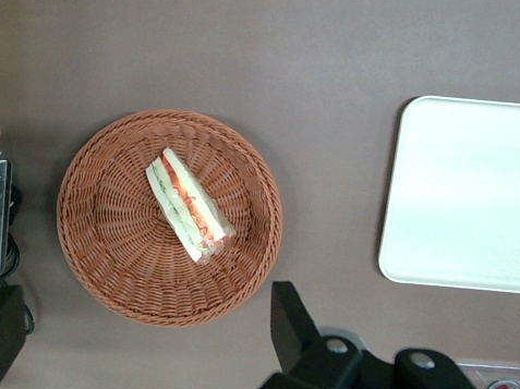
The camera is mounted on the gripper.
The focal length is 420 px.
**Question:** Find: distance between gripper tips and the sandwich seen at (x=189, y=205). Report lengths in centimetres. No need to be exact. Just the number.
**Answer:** 34

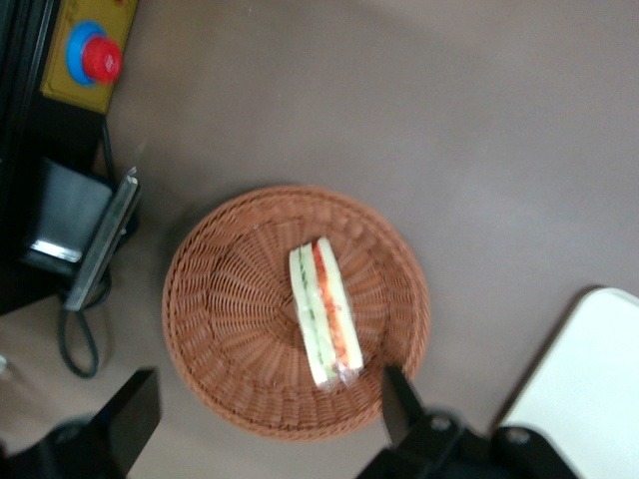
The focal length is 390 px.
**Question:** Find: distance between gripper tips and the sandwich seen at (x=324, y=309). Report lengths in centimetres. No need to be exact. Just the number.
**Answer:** 22

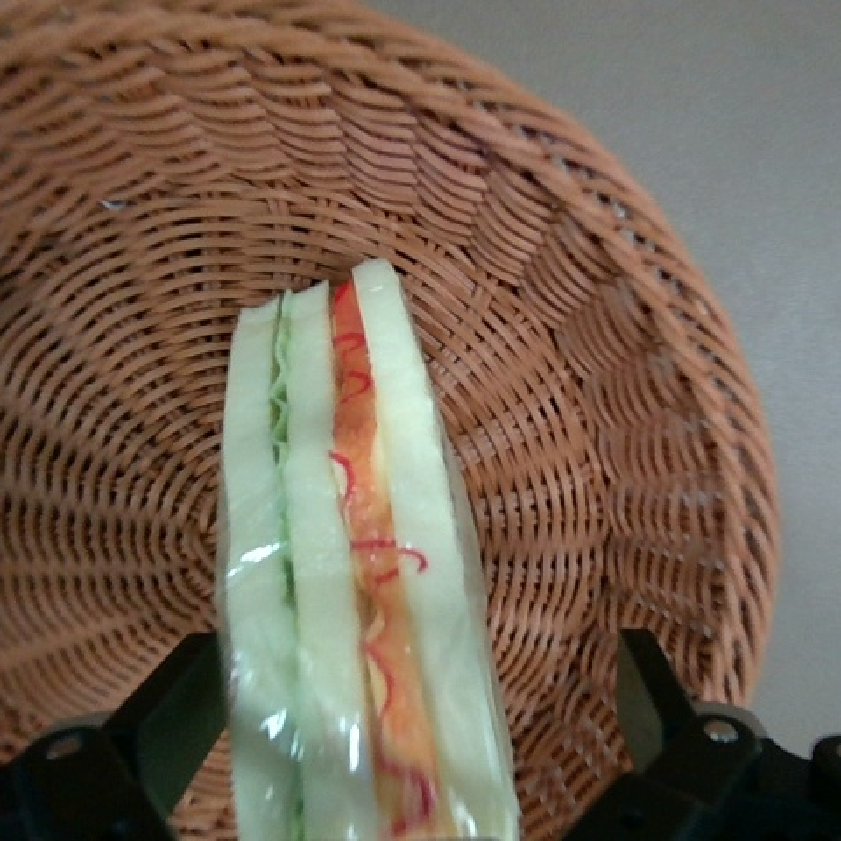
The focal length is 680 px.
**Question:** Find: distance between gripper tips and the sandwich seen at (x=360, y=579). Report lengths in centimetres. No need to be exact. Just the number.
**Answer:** 4

